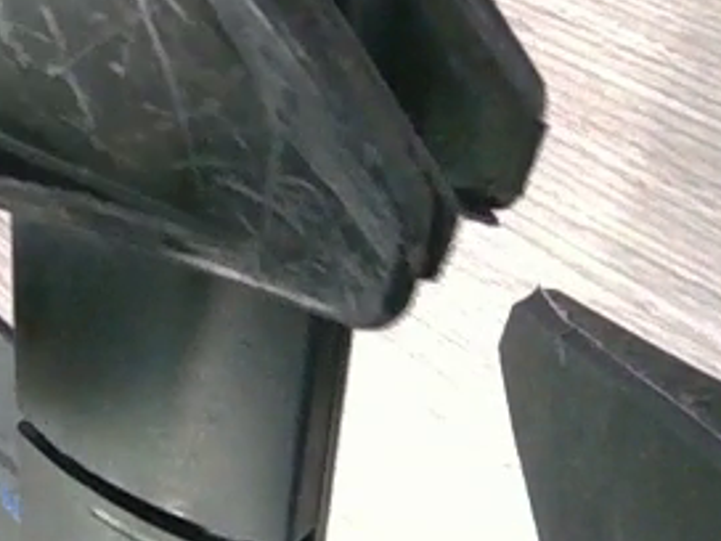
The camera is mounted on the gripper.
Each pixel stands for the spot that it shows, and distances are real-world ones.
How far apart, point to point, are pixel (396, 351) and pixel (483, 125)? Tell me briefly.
~7.7 inches
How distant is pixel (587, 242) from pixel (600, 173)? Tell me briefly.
roughly 0.6 inches
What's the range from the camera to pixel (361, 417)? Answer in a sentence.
It's 12.0 inches away.
